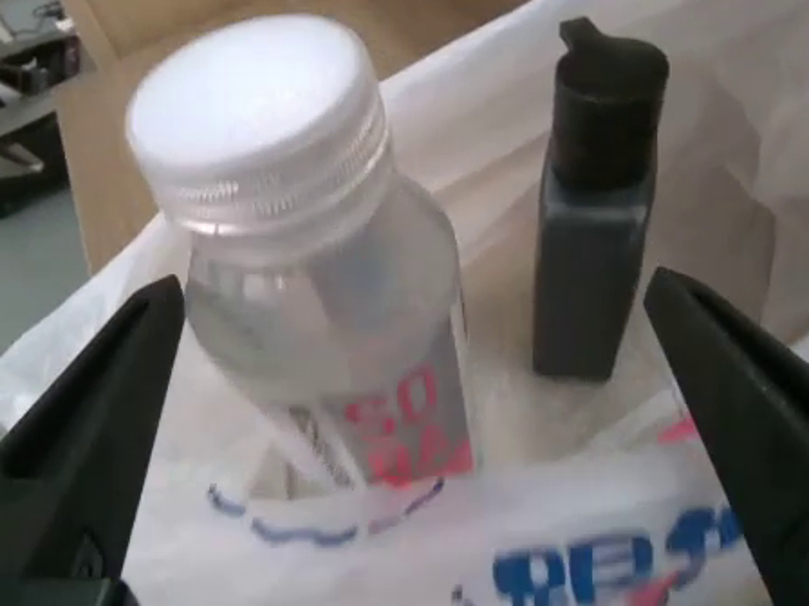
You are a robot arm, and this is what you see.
- I'm curious how wide the dark bottle is. Report lengths in centimeters. Round it.
- approx. 3 centimeters
